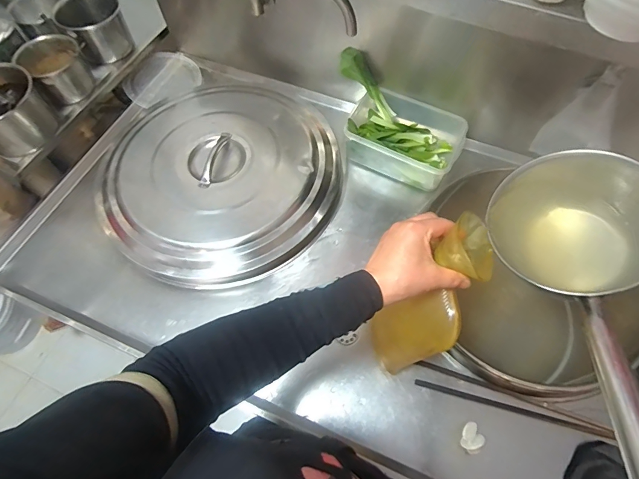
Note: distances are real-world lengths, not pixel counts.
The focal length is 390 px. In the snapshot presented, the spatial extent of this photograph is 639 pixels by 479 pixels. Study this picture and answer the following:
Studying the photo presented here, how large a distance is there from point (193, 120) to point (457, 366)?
690 millimetres

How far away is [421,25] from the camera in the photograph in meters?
0.892

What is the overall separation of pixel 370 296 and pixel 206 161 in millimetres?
486

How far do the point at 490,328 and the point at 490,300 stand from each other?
6.2cm

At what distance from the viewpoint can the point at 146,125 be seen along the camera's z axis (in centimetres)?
81.0

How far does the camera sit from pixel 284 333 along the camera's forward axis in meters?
0.371

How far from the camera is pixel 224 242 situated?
0.692m

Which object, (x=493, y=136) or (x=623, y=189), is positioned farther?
(x=493, y=136)

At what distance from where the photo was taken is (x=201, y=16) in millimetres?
971

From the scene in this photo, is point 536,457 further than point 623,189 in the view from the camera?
Yes

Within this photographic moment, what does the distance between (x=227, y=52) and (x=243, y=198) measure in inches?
18.59

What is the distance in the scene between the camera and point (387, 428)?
587 mm

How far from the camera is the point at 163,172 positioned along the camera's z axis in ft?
2.474

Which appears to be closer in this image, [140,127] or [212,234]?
[212,234]

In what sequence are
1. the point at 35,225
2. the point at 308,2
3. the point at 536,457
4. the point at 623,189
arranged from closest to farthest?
the point at 623,189
the point at 536,457
the point at 35,225
the point at 308,2

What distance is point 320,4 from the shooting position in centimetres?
86.5

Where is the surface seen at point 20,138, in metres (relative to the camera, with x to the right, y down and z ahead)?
(-0.548, -0.186, 0.748)

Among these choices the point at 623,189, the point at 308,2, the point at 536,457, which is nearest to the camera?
the point at 623,189

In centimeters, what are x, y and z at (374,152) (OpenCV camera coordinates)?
(11.0, -17.2, 76.8)

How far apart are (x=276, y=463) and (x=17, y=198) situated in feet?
3.963

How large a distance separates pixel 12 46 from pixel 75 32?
13.3 centimetres

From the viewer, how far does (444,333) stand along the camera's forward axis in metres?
0.451

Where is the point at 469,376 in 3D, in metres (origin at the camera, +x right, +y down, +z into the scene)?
(0.247, 0.224, 0.628)
